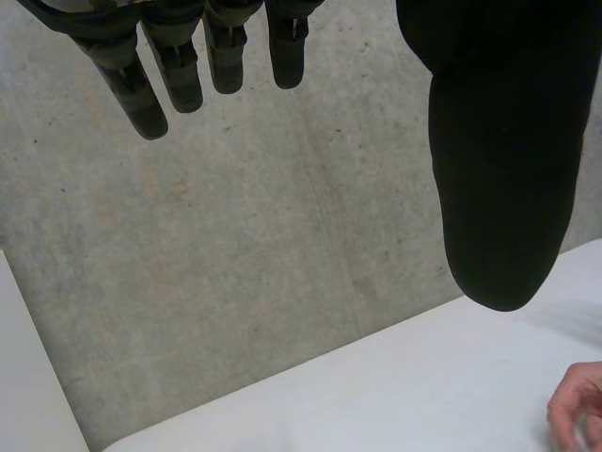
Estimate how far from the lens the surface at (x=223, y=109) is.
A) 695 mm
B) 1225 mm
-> A
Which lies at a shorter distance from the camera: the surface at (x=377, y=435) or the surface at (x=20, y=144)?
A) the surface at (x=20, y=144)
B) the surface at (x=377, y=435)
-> B
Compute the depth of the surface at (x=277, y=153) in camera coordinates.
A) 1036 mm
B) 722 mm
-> B
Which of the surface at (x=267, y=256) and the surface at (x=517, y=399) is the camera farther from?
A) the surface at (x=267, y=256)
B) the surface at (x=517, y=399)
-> A
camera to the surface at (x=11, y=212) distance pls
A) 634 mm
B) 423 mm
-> A
